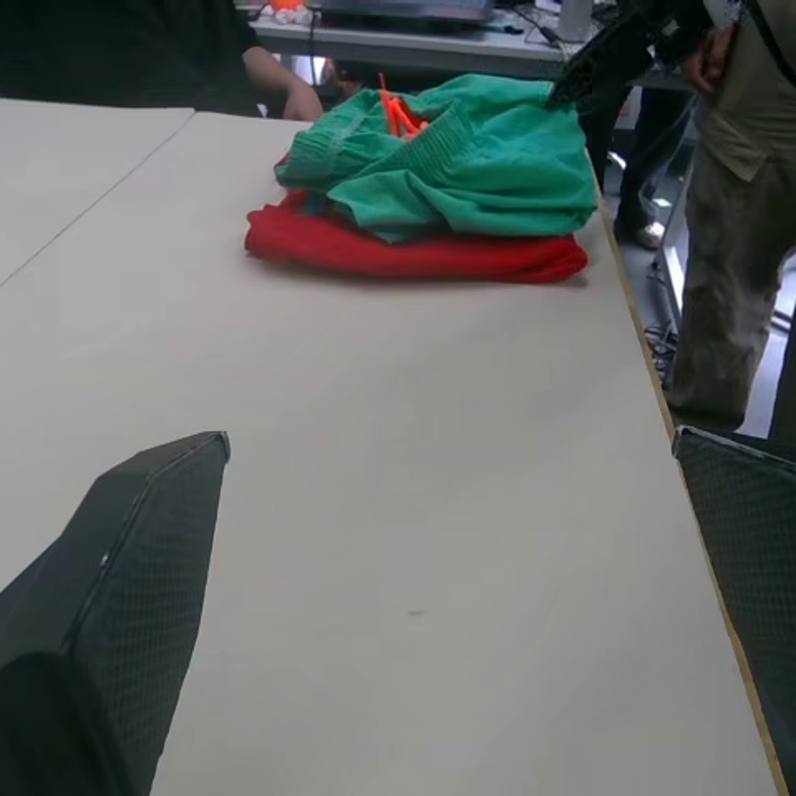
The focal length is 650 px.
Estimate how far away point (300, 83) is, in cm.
95.5
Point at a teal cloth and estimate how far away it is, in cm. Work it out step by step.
Location: (496, 166)
Edges: (282, 164), (584, 152)
Apparent span = sqrt((584 - 282)**2 + (164 - 152)**2) = 302 px
Physical span ~ 21.2 cm
Depth = focal length * physical span / apparent span = 650 * 21.2 / 302 = 45.6 cm
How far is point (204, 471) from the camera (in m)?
0.091
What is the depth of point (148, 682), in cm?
7.0
